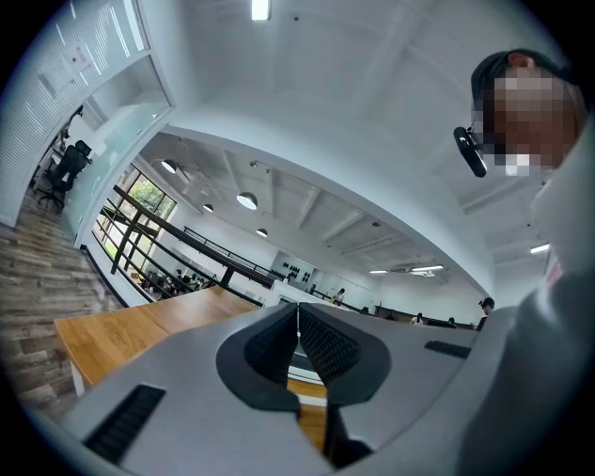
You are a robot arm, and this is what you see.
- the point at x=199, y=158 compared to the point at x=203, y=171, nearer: point at x=199, y=158
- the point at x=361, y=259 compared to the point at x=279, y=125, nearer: point at x=279, y=125
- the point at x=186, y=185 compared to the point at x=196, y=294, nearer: point at x=196, y=294
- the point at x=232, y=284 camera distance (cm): 588
